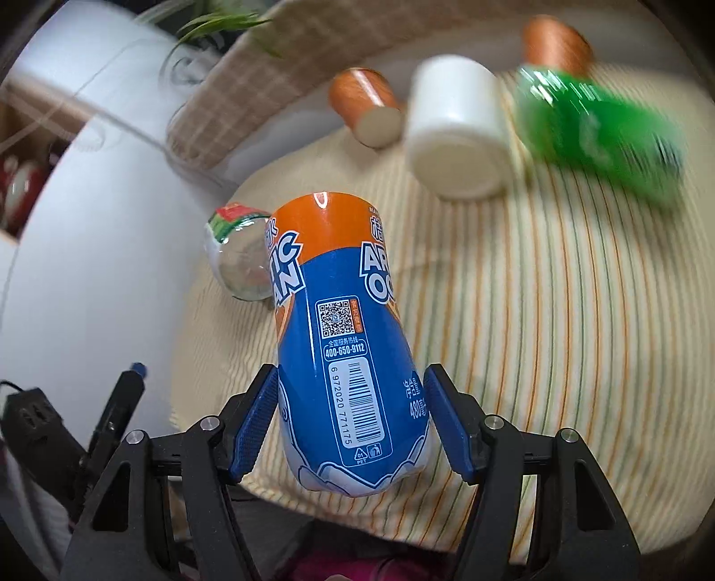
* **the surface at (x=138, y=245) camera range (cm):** 40.2
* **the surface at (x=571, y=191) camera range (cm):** 13.0
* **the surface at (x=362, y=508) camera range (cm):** 14.9
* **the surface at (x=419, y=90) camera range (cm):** 15.4
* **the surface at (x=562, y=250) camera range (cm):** 12.8
